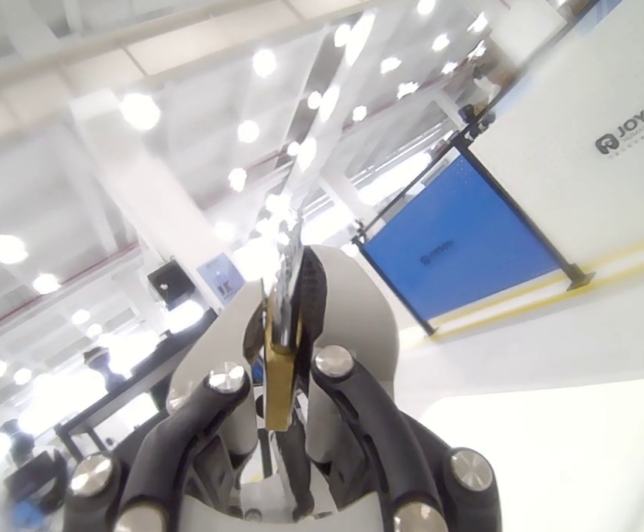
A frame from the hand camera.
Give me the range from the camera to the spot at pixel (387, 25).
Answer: 4.32 meters.
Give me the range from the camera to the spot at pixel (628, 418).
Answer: 0.37 meters.
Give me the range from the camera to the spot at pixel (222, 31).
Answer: 3.10 meters.
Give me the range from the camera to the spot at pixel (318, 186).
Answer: 6.22 meters.
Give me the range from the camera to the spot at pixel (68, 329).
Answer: 5.21 meters.
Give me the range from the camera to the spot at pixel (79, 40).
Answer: 2.70 meters.
